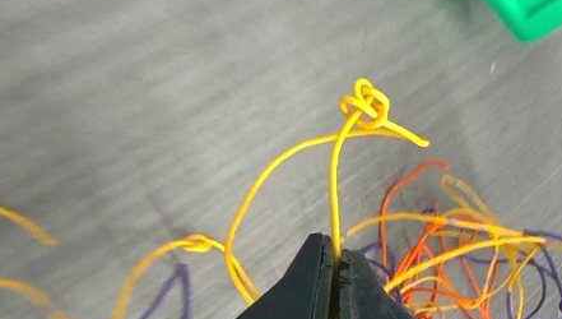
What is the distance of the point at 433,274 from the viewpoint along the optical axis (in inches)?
11.43

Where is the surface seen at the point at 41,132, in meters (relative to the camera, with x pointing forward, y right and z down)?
(0.186, -0.075, -0.008)

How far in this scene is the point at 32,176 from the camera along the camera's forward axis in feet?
0.61

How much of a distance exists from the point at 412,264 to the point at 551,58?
157mm

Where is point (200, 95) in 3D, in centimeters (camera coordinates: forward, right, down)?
(21.2, -2.9, -2.4)

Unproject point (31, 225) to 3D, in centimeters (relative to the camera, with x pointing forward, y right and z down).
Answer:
(18.8, -8.0, 2.2)

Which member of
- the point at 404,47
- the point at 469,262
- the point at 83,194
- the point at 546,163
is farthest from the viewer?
the point at 546,163

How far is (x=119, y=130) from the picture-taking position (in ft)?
0.65

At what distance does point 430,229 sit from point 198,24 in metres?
0.16

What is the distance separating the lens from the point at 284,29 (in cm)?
22.6

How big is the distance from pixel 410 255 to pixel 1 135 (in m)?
0.19

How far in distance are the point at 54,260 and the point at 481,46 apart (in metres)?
0.23

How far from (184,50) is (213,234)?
7.1 centimetres

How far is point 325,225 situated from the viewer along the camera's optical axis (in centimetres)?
25.0

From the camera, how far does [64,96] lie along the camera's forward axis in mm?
188

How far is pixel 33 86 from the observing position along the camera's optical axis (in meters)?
0.18

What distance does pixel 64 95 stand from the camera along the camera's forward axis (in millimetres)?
188

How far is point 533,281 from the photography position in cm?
34.2

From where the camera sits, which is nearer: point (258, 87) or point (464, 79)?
point (258, 87)

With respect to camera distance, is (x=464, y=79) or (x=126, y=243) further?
(x=464, y=79)

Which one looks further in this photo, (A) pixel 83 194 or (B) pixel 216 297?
(B) pixel 216 297

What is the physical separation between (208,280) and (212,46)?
9.1 centimetres

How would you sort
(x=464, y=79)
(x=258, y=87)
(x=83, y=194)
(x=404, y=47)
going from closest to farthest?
(x=83, y=194) → (x=258, y=87) → (x=404, y=47) → (x=464, y=79)
